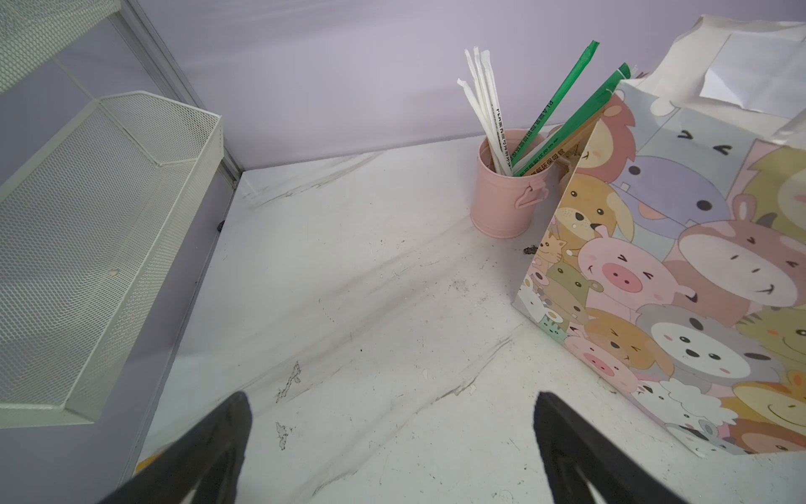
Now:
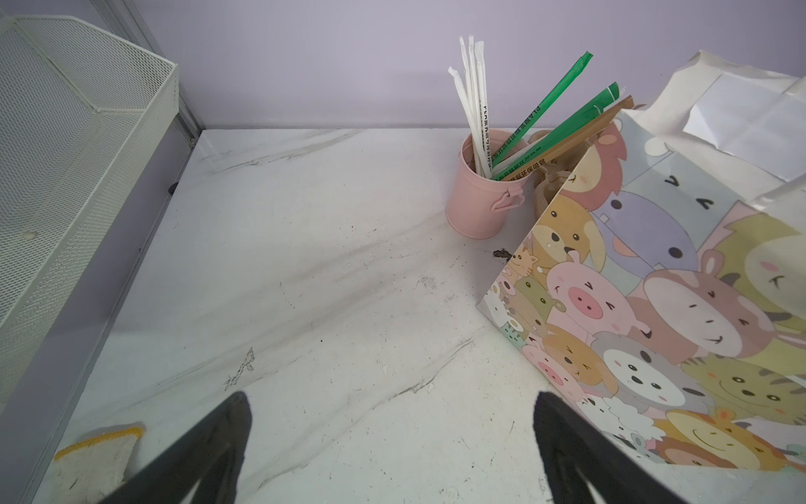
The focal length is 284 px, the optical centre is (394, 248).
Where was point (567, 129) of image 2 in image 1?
[582, 116]
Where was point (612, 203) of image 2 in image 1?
[630, 170]
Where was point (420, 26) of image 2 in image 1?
[428, 49]
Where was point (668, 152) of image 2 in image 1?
[675, 108]
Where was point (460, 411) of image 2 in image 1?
[506, 411]
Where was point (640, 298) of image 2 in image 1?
[678, 261]
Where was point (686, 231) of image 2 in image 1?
[710, 181]
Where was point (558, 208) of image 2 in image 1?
[577, 187]
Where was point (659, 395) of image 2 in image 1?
[720, 367]
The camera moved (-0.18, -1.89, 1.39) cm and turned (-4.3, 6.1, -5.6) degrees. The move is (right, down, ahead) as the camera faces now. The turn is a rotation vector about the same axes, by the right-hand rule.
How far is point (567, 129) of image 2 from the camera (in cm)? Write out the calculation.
In image 1: (582, 116)
Lens distortion: small, but non-square pixels can throw off triangulation
Estimated depth ≈ 30.1 cm
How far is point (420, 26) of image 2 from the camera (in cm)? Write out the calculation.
In image 1: (428, 49)
Lens distortion: small, but non-square pixels can throw off triangulation
Estimated depth ≈ 44.6 cm
